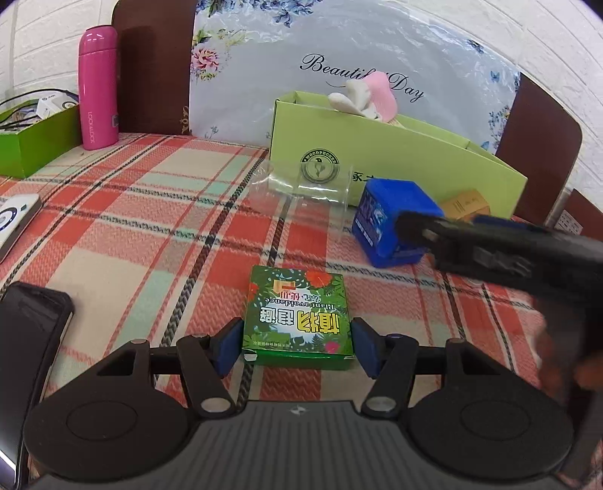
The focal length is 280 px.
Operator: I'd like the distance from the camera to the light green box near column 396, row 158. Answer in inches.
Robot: 9.2
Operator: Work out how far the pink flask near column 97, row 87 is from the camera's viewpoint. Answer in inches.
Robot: 10.6
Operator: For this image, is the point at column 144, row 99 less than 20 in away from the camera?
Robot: yes
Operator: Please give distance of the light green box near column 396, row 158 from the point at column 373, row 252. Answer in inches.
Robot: 3.6
